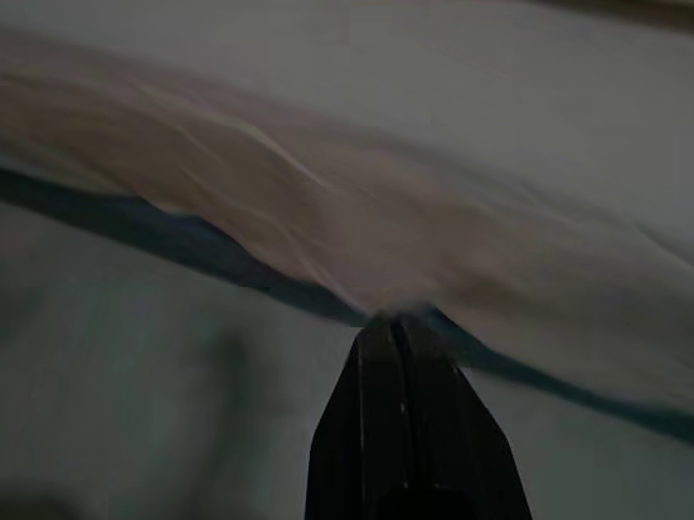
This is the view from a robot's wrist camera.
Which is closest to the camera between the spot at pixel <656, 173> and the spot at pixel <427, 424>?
the spot at pixel <427, 424>
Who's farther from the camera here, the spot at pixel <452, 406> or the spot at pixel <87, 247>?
the spot at pixel <87, 247>
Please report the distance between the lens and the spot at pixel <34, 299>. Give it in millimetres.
825mm
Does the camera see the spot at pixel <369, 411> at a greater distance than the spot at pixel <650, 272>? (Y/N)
N
